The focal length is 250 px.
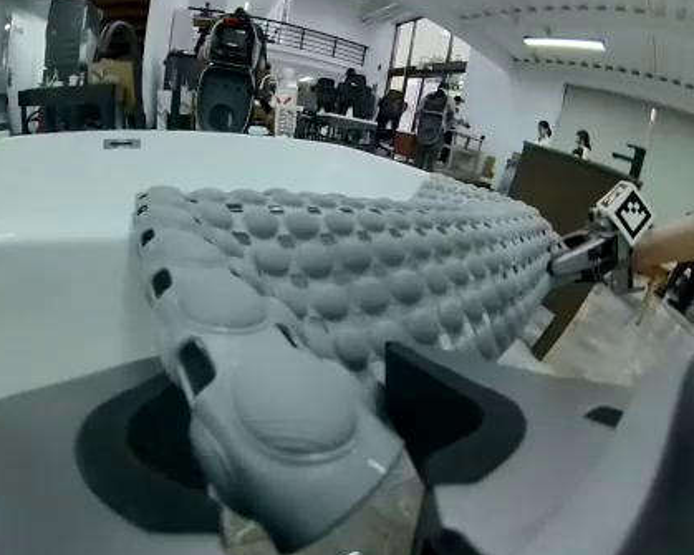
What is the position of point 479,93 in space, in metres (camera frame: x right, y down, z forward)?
(2.886, -3.554, 4.054)

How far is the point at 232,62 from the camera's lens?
993mm

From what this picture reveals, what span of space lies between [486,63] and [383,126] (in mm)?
2869

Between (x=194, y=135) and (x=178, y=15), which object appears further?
(x=178, y=15)

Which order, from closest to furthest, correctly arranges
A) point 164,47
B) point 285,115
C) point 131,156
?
1. point 131,156
2. point 285,115
3. point 164,47

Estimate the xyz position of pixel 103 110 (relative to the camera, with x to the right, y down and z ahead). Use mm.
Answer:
(-2194, -1446, 1269)

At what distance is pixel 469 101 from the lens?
168.19 inches

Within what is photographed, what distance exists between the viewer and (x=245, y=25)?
894 millimetres

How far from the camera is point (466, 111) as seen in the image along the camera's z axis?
14.459 ft

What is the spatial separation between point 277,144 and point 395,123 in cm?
373.7

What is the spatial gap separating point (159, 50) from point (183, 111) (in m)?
1.177

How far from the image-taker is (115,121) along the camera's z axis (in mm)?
1442

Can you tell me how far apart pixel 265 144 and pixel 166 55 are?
2842 millimetres

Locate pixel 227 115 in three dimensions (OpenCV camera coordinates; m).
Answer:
(-0.695, -0.959, 1.167)

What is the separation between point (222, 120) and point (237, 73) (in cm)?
29.8

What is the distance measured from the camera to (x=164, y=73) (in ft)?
5.444

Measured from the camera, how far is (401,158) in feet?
11.421

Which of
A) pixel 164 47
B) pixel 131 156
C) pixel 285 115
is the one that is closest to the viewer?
pixel 131 156

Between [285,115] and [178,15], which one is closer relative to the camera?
[285,115]

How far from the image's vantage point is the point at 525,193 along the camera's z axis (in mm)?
843

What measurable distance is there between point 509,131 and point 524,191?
4.648 m

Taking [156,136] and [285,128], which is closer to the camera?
[156,136]

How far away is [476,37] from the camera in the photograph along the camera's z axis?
9.009 ft
